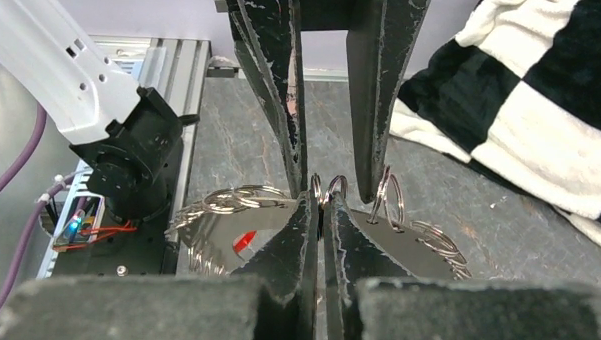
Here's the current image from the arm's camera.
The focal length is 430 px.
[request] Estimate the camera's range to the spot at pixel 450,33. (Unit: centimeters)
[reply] 69.1
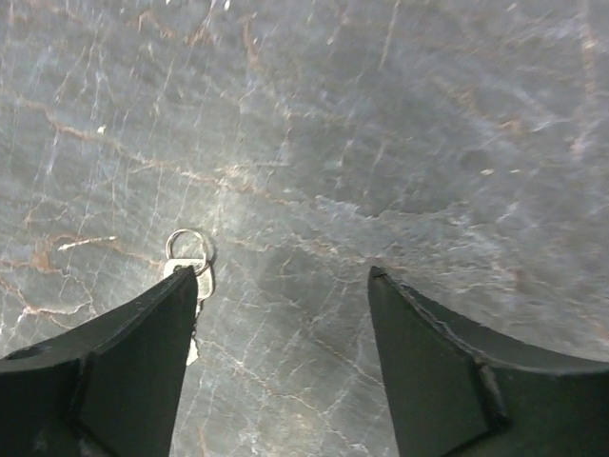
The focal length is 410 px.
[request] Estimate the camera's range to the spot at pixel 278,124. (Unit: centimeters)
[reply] 19.7
